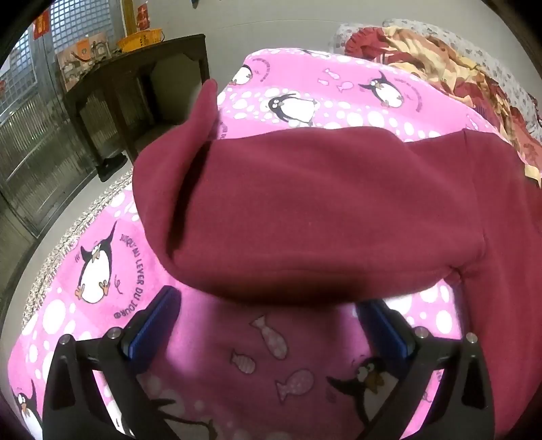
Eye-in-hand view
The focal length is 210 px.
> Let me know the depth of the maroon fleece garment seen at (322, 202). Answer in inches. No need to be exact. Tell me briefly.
About 4 inches.
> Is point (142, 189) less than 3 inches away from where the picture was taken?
nope
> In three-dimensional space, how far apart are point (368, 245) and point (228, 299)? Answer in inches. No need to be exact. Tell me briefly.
About 3 inches, straight-line.
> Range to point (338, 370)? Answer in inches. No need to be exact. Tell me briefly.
About 3 inches from the camera.
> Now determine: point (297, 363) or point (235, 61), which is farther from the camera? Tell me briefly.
I'd go with point (235, 61).
